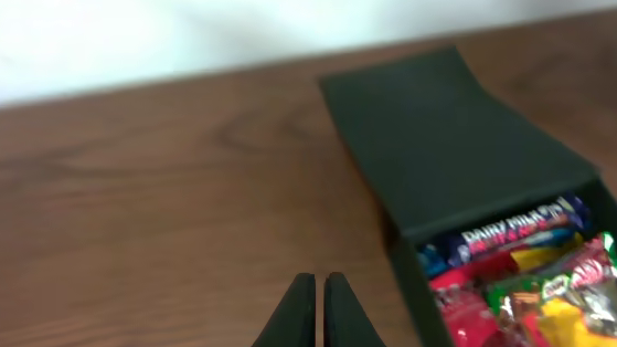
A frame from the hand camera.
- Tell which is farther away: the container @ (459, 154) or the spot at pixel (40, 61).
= spot at pixel (40, 61)
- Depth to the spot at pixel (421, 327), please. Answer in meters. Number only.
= 0.332
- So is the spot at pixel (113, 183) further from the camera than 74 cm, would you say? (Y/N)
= N
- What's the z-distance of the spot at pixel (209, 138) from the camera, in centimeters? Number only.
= 43.5
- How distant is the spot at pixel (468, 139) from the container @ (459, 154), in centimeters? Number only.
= 3.0
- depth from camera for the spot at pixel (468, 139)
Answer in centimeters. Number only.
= 39.9
